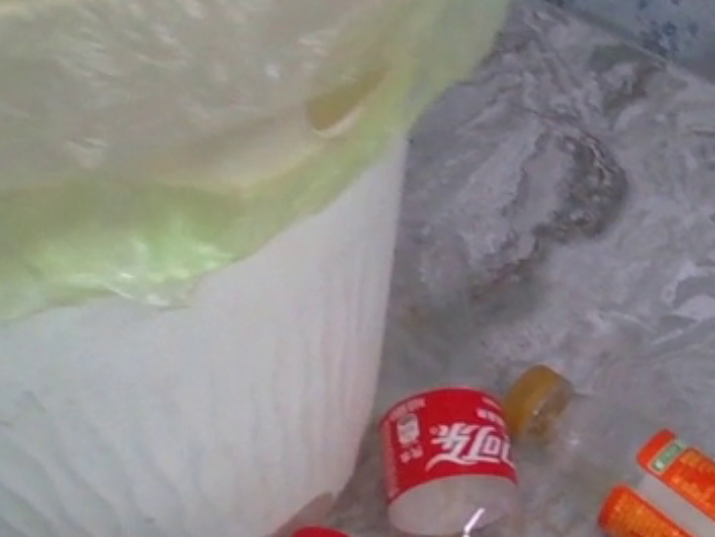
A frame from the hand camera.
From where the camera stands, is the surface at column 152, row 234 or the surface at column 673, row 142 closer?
The surface at column 152, row 234 is closer to the camera.
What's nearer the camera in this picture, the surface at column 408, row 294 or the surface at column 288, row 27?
The surface at column 288, row 27 is the nearer one.
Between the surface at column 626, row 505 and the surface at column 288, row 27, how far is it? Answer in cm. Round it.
Around 27 cm.
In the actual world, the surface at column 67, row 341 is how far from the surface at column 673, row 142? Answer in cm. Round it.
About 51 cm.
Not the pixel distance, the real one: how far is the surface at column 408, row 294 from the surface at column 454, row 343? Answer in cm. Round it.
Straight line: 4 cm.
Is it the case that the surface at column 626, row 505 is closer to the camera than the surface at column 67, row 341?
no
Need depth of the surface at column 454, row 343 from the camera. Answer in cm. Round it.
Estimated at 46 cm.
